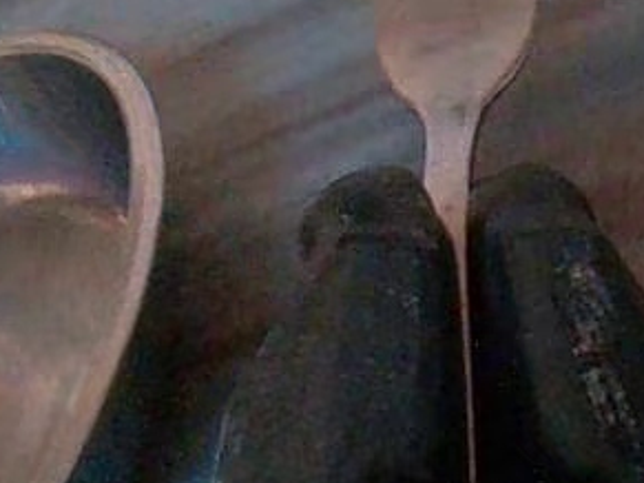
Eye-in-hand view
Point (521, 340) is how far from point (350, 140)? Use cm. The distance is about 6.9 centimeters.
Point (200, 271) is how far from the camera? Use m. 0.143 meters.
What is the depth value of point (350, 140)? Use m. Roughly 0.135 meters.
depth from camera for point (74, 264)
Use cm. I'd estimate 16.6 centimeters.
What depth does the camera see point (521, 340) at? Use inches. Close to 2.8 inches.
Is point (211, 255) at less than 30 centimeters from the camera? yes
